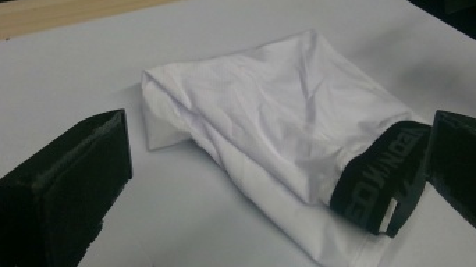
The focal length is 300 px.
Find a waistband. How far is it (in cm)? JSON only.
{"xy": [380, 177], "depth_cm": 21.2}
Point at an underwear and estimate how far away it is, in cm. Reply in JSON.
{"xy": [283, 114], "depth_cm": 28.5}
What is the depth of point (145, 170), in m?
0.218
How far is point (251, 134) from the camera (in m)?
0.257
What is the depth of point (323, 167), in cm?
25.0
